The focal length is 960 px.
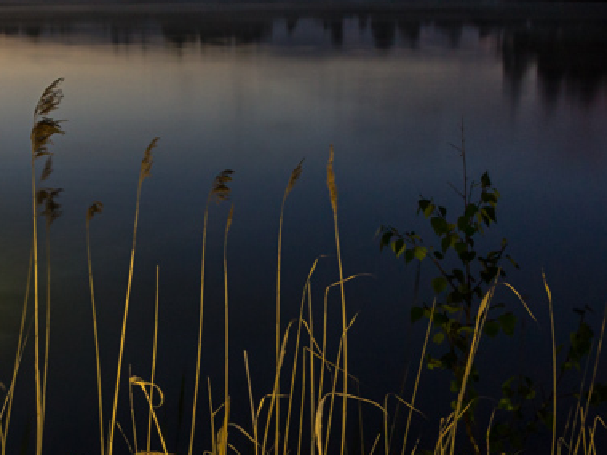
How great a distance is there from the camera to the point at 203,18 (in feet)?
157

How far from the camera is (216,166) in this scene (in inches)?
449

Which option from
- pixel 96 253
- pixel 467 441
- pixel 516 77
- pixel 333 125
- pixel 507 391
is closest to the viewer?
pixel 507 391

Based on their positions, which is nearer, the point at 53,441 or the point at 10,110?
the point at 53,441

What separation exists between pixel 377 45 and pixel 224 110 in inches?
622

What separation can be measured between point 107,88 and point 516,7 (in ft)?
165

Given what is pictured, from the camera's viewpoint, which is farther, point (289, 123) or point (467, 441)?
point (289, 123)

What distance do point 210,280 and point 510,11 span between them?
52.7 meters

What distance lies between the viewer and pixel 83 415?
16.0ft

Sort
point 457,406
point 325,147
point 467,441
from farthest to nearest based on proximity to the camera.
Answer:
point 325,147 → point 467,441 → point 457,406

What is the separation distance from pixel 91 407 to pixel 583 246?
5051mm

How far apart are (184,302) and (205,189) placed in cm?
380

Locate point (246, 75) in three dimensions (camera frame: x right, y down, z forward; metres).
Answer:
(-1.25, -3.36, 21.21)

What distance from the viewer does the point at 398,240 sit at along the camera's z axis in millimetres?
3905

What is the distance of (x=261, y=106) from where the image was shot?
16537 millimetres

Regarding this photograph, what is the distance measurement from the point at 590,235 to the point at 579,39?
26.6 metres

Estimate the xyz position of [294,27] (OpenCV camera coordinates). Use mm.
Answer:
(-362, -8230, 39634)

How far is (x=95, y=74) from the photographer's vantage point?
2099 cm

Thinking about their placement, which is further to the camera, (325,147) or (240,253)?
(325,147)

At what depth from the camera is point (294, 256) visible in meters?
7.83

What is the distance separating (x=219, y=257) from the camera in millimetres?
7834

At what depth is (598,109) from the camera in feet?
57.0

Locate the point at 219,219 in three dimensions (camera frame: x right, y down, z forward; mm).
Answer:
(-757, -72, 8679)
